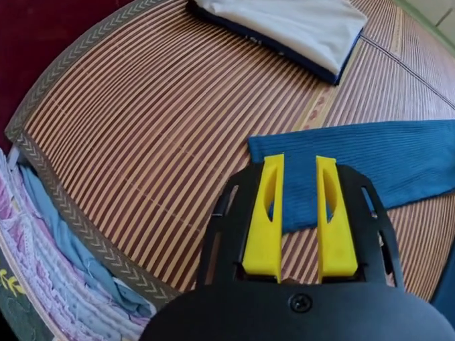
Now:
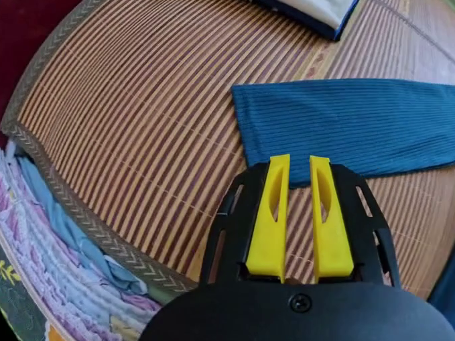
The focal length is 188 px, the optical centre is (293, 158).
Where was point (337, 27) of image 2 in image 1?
[337, 73]
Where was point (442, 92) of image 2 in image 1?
[431, 128]
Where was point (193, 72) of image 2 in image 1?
[208, 110]
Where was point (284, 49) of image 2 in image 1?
[290, 93]
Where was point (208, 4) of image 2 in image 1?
[220, 43]
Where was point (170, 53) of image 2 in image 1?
[186, 89]
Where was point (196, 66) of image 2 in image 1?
[211, 105]
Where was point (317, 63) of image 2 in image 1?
[319, 106]
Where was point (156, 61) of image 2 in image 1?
[172, 95]
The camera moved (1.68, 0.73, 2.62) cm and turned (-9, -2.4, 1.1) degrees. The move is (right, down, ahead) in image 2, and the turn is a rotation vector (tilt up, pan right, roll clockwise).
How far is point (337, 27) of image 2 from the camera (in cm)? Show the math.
Same point in image 1: (337, 73)
Lens distortion: too large to triangulate
Depth ~ 23.9 cm
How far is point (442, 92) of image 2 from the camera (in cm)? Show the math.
Same point in image 1: (431, 128)
Lens distortion: too large to triangulate
Depth ~ 30.5 cm
